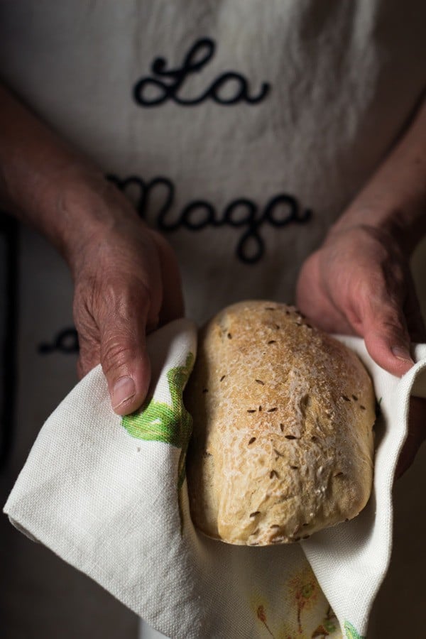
[request] Can you estimate how wide the loaf of bread actually is?
[reply] approx. 0.105 metres
